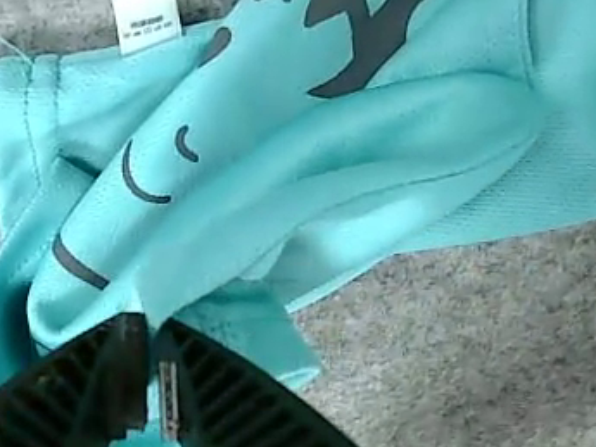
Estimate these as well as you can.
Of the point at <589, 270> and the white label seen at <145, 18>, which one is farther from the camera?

point at <589, 270>

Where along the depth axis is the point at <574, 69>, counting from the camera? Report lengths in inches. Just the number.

7.1

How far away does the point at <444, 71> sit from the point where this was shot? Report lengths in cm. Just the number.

17.6

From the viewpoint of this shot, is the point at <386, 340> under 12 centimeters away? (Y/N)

N

